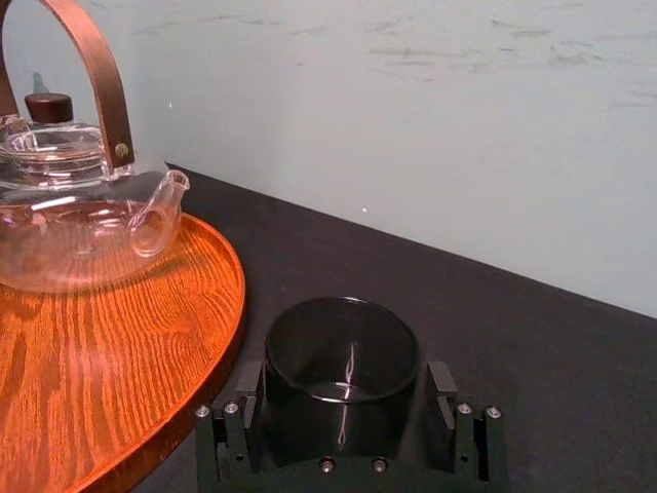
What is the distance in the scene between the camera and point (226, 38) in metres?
0.440

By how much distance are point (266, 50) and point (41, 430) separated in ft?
1.250

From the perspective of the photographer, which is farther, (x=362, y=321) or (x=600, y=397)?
(x=600, y=397)

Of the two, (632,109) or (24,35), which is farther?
(24,35)

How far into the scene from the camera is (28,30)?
2.101 feet

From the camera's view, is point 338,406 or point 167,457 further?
point 167,457

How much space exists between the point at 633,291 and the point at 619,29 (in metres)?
0.195

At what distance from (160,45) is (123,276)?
34.8 cm

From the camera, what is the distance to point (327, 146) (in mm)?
424

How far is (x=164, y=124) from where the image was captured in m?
0.548

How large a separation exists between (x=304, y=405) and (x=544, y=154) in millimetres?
279

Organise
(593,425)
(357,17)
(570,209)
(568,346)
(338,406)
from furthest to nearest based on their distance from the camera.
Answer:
(357,17)
(570,209)
(568,346)
(593,425)
(338,406)

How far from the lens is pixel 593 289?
0.336 meters

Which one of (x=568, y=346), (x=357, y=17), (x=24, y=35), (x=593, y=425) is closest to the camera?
(x=593, y=425)

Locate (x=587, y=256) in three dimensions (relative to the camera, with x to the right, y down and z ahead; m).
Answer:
(0.212, 0.003, 0.331)

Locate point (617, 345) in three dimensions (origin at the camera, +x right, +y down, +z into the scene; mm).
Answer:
(203, 66, 284)

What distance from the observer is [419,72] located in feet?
1.143

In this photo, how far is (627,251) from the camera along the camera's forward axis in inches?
12.38

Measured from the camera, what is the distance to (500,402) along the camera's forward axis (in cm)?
23.3

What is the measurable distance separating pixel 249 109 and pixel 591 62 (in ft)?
1.081

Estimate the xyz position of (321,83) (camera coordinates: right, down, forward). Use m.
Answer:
(-0.009, -0.168, 0.401)

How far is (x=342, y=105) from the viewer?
0.398 metres

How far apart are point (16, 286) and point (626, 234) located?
0.449 meters
